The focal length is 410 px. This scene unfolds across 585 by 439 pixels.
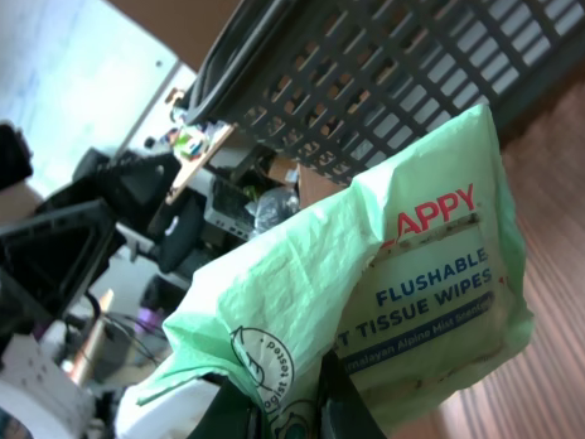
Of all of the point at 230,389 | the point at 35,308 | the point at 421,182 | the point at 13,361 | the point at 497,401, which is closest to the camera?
the point at 230,389

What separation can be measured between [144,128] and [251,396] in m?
2.66

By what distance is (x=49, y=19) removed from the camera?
2.18 meters

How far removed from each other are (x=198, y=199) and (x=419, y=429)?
2285 mm

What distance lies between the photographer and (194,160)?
6.867 ft

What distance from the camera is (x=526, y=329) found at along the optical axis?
0.12 metres

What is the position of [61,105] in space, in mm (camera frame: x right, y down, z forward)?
(-1391, -686, 2441)

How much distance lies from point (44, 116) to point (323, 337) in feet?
9.54

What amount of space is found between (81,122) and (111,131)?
182 mm

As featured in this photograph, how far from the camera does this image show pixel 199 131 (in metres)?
2.08

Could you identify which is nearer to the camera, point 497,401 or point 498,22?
point 497,401

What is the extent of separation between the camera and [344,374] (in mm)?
79

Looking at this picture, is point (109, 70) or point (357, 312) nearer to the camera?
point (357, 312)

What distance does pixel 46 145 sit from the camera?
2.58m

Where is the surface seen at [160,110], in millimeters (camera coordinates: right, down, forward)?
(-782, -648, 2425)

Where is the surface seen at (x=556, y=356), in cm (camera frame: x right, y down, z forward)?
(19.5, 10.1, 30.0)

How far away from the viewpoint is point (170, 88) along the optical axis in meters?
2.37

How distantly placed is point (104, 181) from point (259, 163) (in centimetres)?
206.9

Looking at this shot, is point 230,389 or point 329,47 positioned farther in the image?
point 329,47

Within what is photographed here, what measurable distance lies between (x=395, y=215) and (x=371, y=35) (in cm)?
30.7

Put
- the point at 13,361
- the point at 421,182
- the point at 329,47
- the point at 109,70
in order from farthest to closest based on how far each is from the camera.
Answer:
1. the point at 109,70
2. the point at 13,361
3. the point at 329,47
4. the point at 421,182

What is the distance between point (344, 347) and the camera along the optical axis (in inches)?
3.99

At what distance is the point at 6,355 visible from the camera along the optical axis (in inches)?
15.12
